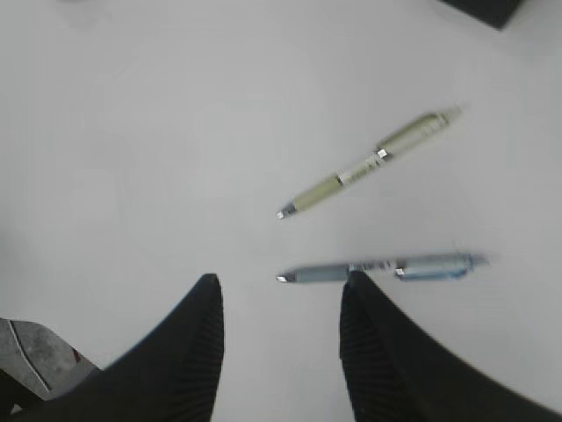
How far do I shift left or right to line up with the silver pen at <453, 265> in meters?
right 0.124 m
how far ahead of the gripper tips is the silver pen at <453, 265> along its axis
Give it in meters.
0.151 m
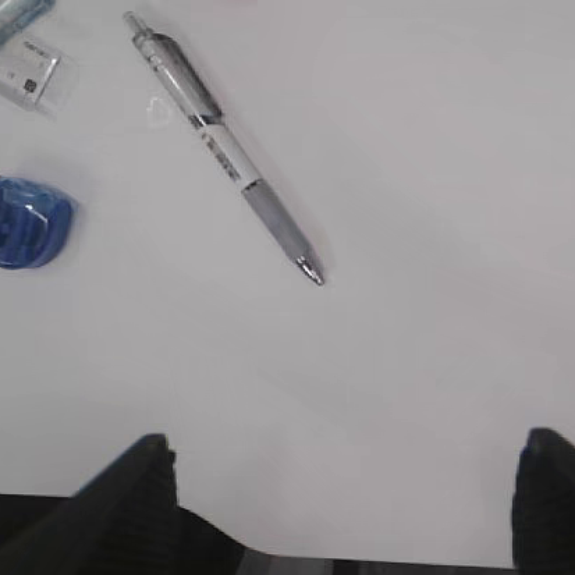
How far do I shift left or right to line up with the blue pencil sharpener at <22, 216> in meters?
left 0.140 m
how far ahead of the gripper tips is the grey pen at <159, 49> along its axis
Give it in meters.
0.232 m
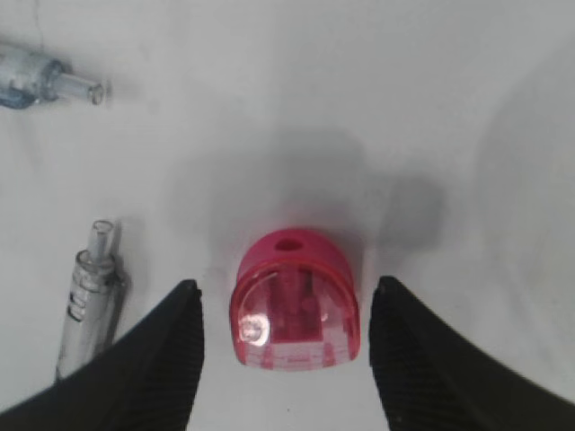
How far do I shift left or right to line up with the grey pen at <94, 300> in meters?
left 0.057 m
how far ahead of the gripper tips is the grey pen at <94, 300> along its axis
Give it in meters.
0.010 m
